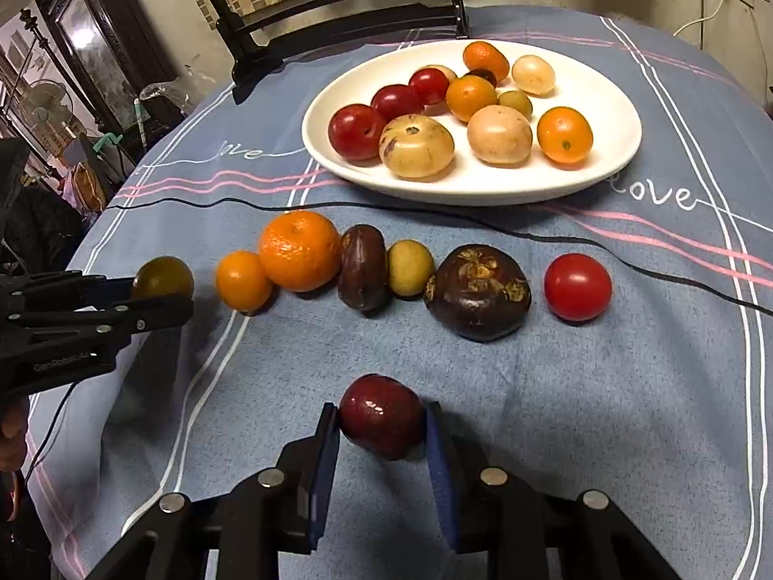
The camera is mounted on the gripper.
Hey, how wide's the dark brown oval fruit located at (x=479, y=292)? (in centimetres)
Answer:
4.4 cm.
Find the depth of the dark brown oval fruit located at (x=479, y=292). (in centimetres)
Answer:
13.9 cm.
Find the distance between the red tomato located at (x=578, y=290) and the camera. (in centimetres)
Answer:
12.6 cm.
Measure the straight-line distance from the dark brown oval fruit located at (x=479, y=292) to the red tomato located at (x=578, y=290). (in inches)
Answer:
1.7 in.
